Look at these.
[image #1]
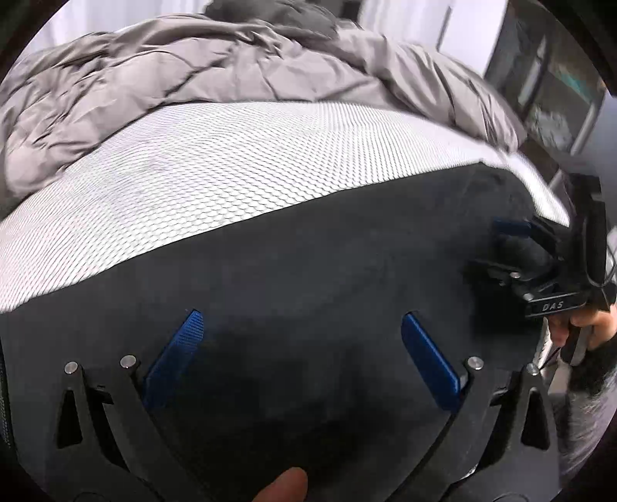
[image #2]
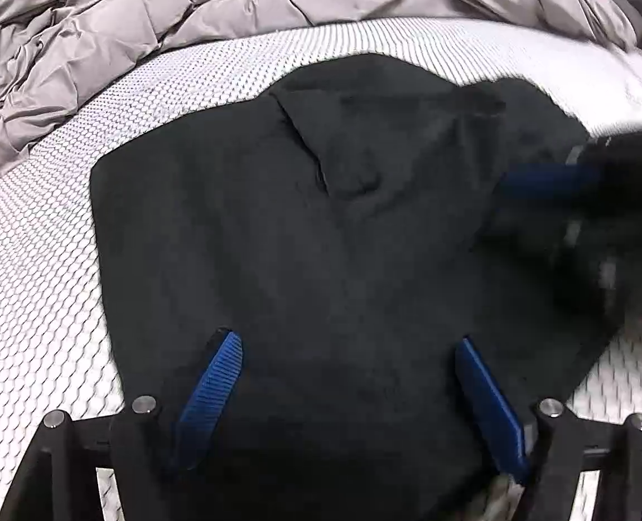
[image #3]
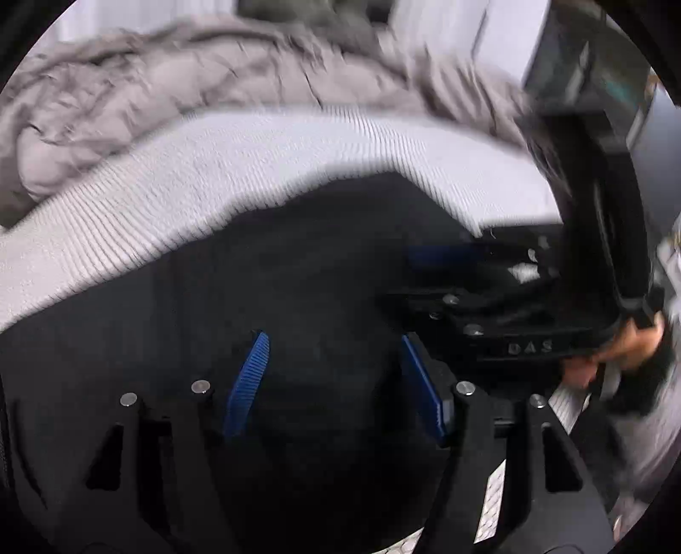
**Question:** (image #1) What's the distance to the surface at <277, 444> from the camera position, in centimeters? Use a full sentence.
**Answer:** The depth of the surface at <277, 444> is 11 cm.

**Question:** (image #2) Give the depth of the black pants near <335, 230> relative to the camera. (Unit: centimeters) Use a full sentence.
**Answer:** Along the camera's viewing axis, the black pants near <335, 230> are 17 cm out.

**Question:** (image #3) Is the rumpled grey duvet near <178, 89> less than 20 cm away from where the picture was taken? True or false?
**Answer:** false

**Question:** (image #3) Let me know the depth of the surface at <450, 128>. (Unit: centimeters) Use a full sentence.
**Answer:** The surface at <450, 128> appears at a camera distance of 52 cm.

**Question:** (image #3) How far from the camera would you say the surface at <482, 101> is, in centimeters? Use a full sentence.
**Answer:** From the look of it, the surface at <482, 101> is 49 cm from the camera.

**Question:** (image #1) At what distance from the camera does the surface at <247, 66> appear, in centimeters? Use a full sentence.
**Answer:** The range from the camera to the surface at <247, 66> is 42 cm.

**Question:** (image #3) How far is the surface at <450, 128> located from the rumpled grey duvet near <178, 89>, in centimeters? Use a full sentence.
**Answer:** A straight line from the surface at <450, 128> to the rumpled grey duvet near <178, 89> would be 62 cm long.

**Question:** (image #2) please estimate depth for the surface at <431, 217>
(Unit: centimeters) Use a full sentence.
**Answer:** Seen from the camera, the surface at <431, 217> lies at a depth of 17 cm.

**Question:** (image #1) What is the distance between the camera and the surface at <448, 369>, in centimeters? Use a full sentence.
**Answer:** The range from the camera to the surface at <448, 369> is 6 cm.

